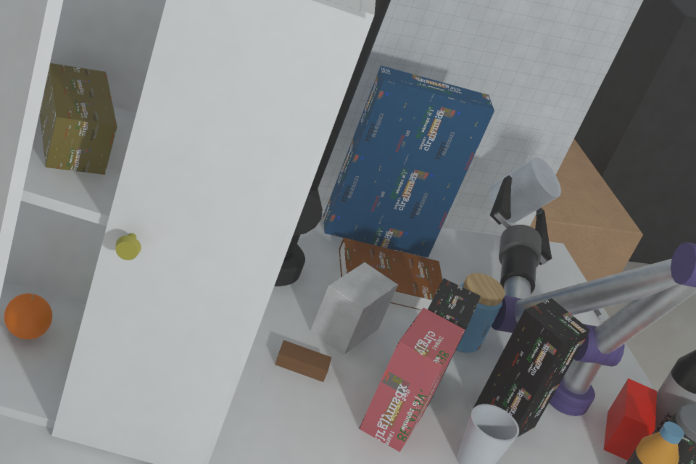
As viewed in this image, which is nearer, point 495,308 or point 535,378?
point 535,378

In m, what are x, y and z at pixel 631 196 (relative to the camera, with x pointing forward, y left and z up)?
(3.740, -0.901, 0.114)

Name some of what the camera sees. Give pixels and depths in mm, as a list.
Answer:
- box (77,119): 1292 mm
- cup (487,435): 1590 mm

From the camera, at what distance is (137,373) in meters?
1.382

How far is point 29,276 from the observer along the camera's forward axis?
162.2 centimetres

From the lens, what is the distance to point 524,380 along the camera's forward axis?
1677 mm

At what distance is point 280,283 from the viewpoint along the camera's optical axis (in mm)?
1840

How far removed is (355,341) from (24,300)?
1.650ft

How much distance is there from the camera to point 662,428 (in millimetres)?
1632

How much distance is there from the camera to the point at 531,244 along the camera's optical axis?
6.421 ft

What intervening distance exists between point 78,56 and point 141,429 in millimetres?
460

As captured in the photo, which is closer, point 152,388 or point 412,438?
point 152,388

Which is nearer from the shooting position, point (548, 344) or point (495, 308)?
point (548, 344)

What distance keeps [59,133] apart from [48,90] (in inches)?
3.45

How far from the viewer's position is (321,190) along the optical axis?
2.207 meters

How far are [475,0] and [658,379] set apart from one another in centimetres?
174.1

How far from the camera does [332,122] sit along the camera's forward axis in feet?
3.961

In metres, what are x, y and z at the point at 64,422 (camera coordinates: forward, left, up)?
(1.430, 0.343, -0.231)
